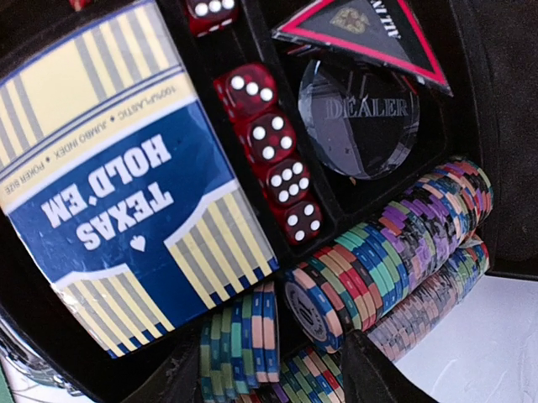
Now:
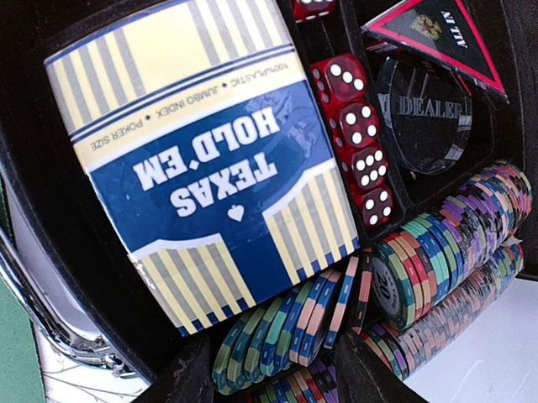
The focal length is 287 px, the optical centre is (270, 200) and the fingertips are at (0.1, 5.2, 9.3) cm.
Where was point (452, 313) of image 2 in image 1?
[405, 323]
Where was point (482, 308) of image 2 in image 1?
[442, 314]
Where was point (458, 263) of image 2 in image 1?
[401, 274]
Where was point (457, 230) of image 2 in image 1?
[398, 239]
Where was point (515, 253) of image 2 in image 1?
[479, 253]
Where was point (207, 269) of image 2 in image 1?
[120, 297]
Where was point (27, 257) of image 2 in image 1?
out of view
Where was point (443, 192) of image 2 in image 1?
[384, 198]
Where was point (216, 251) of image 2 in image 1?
[126, 280]
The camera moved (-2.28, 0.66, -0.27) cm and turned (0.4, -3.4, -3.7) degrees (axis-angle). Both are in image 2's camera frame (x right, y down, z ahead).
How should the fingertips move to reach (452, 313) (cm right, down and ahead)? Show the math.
In image 1: (405, 323)
Lens distortion: too large to triangulate
Depth by eye ≈ 10.9 cm
Right of the camera ≈ 8.6 cm
Down from the camera ≈ 5.3 cm
From the fingertips = (right, down, depth) − fingertips = (8.6, 5.3, 10.9) − (0.1, 5.2, 9.3) = (8.5, 0.1, 1.6) cm
Would closing now pinch that exact spot? no
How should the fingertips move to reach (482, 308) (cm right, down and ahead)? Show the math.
In image 1: (442, 314)
Lens distortion: too large to triangulate
Depth by eye ≈ 11.5 cm
Right of the camera ≈ 11.2 cm
Down from the camera ≈ 5.7 cm
From the fingertips = (right, down, depth) − fingertips = (11.2, 5.7, 11.5) − (0.1, 5.2, 9.3) = (11.1, 0.5, 2.2) cm
Would closing now pinch that exact spot? no
